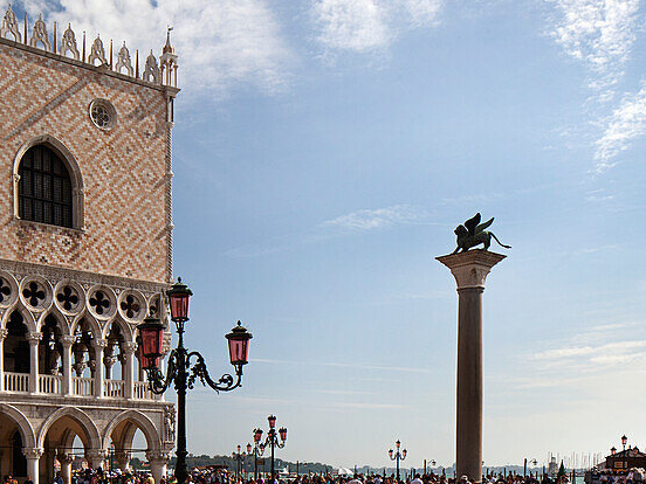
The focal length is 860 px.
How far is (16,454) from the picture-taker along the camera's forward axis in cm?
3164

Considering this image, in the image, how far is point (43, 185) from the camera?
3029 cm

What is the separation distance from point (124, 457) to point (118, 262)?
770cm

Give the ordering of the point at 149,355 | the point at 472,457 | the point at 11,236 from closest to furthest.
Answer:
the point at 149,355
the point at 472,457
the point at 11,236

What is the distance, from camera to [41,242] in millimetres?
29504

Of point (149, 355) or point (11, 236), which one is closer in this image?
point (149, 355)

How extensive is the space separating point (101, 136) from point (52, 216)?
12.0 ft

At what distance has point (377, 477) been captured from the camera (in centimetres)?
4304

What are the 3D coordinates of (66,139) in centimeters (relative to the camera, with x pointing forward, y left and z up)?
(3068, 933, 374)

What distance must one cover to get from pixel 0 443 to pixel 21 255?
7315 mm

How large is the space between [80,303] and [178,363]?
20420 mm

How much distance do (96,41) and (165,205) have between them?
263 inches

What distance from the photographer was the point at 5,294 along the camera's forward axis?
1120 inches

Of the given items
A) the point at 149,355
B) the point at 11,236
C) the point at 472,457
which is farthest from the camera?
the point at 11,236

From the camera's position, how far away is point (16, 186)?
2913 cm

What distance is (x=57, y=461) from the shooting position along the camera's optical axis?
1219 inches

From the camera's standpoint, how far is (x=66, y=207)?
30872mm

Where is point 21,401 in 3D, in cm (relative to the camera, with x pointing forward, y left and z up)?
(2800, 1022, -541)

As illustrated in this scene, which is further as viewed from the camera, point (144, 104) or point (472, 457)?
point (144, 104)

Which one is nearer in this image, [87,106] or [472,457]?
[472,457]

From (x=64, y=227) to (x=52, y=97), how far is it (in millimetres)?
4711

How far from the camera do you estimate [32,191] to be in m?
29.9

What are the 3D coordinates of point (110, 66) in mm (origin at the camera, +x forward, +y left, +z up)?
(32760, 8163, 6761)
